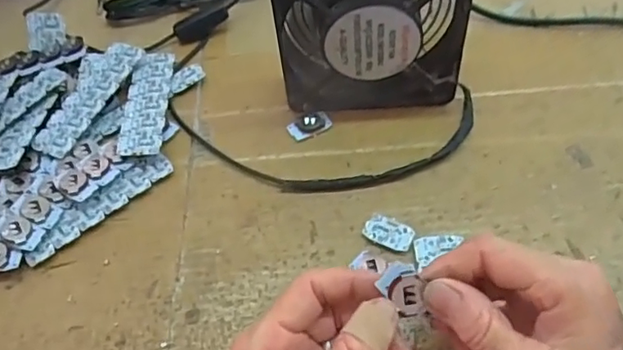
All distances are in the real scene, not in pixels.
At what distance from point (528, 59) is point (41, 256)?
36.7cm

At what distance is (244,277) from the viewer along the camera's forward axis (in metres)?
0.343

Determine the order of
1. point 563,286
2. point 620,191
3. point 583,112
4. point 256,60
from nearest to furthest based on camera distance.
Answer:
point 563,286 < point 620,191 < point 583,112 < point 256,60

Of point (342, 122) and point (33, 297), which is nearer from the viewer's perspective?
point (33, 297)

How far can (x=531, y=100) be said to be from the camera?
0.407 metres

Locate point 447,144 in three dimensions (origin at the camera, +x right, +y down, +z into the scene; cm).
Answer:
(9.1, -2.1, 38.2)

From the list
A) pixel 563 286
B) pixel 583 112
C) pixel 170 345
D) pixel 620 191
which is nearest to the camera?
pixel 563 286

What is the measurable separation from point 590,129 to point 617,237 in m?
0.080

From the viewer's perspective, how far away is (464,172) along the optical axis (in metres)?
0.375

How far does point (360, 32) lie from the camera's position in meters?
0.354

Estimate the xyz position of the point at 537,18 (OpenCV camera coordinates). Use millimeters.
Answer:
(179, -124, 451)

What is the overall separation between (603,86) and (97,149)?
36.2 centimetres

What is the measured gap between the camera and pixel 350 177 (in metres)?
0.369

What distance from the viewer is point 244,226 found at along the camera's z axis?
362mm

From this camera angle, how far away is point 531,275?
24.7 cm

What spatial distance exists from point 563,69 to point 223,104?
255mm

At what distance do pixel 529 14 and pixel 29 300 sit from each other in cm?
41.6

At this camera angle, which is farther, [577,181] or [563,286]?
[577,181]

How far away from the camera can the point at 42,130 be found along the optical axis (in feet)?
1.306

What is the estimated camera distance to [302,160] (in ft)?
1.276

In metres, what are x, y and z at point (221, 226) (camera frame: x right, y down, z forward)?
(-0.057, 0.033, 0.365)

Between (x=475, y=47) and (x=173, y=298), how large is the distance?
28.5cm
